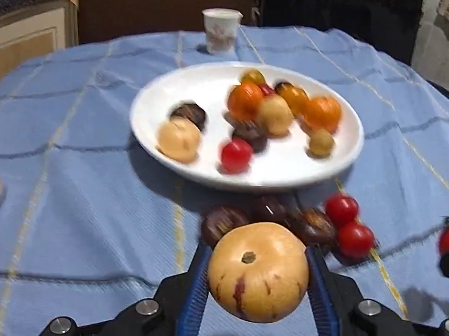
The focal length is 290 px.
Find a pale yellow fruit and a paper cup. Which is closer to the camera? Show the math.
Pale yellow fruit: pixel (258, 271), depth ~ 9.8 cm
Paper cup: pixel (219, 30), depth ~ 49.4 cm
Compare the depths: 9.8 < 49.4
Closer to the camera: pale yellow fruit
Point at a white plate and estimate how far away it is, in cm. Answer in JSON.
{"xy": [185, 86], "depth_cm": 36.8}
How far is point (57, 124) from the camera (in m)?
0.319
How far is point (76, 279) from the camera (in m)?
0.183
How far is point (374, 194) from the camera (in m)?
0.285
